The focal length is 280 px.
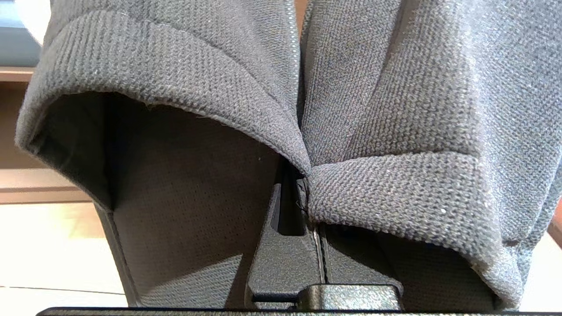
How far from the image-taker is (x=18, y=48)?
1.801 feet

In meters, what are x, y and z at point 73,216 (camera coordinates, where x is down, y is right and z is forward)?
(0.167, -0.612, 0.826)

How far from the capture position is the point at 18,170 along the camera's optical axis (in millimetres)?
816

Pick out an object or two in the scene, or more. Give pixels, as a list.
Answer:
- grey fabric slippers [378, 109]

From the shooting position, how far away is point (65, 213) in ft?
2.721

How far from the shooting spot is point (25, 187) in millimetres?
782

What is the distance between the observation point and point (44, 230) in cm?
78.7

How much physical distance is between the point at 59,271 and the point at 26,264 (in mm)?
87

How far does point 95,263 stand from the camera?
743mm

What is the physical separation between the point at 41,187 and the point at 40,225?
0.109 m

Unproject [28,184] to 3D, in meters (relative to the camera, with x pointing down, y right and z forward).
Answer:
(0.071, -0.710, 0.787)

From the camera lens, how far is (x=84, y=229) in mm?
802

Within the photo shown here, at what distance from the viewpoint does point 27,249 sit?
2.457 feet
